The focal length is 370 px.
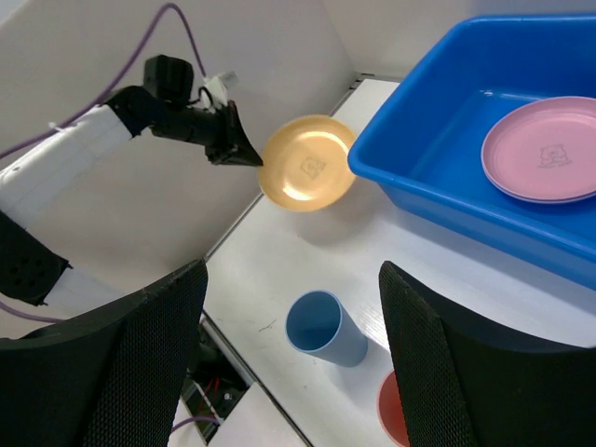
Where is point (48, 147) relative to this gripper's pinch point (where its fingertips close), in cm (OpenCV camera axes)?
(-29.6, -10.5, 27.5)

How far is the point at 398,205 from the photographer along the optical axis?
0.655m

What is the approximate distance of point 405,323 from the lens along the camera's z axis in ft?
0.351

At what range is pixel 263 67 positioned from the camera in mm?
838

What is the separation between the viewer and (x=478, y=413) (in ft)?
0.209

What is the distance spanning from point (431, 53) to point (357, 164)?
0.260 meters

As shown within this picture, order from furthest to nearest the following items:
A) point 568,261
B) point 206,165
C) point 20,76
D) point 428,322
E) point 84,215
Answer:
point 206,165
point 84,215
point 20,76
point 568,261
point 428,322

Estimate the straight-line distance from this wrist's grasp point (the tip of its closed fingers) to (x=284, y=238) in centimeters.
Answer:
62.9

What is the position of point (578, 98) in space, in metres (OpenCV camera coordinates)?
(0.427, -0.192, 0.567)

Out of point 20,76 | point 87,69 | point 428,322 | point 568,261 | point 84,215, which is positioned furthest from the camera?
point 84,215

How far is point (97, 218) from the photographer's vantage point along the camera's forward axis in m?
0.732

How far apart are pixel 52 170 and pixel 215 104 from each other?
0.933 ft

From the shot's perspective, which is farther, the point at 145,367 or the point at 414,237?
the point at 414,237

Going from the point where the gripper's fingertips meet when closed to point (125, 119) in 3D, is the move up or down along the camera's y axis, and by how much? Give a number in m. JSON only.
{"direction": "up", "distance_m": 0.155}

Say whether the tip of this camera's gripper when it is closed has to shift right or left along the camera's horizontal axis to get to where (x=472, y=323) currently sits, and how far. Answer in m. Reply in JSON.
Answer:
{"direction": "right", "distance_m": 0.044}

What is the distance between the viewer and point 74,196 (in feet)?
2.267

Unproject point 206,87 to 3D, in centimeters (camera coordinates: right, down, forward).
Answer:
(-17.3, -23.2, 63.1)

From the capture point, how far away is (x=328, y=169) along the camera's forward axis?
0.668 metres

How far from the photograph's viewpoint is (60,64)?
0.607 meters

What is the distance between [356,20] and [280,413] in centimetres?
83.5

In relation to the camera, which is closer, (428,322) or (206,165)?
(428,322)

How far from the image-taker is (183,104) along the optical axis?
566mm

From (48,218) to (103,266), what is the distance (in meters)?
0.151

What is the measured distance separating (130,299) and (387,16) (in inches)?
33.54

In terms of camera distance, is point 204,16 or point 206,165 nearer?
point 204,16

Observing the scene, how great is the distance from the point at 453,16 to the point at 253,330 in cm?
69.8

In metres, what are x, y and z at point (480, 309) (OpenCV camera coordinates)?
(0.246, 0.125, 0.511)
